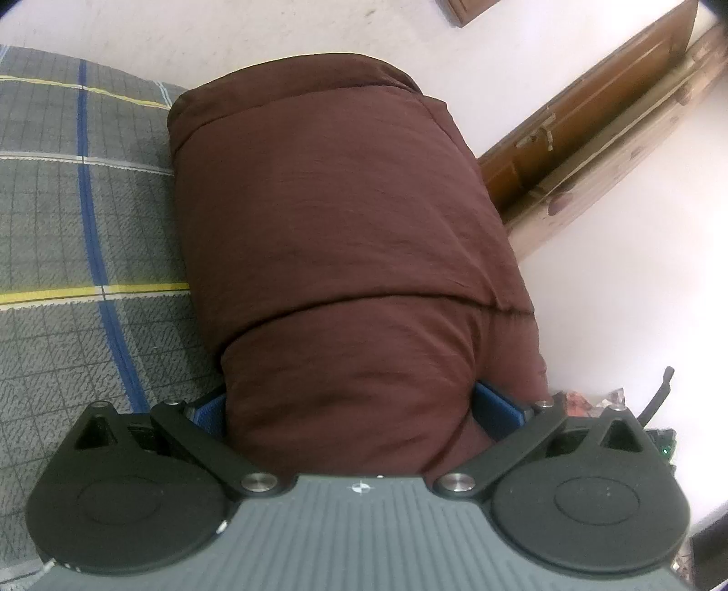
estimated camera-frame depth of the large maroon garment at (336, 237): 12.6 cm
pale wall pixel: (226, 32)
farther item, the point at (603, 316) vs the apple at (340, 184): No apple in this image
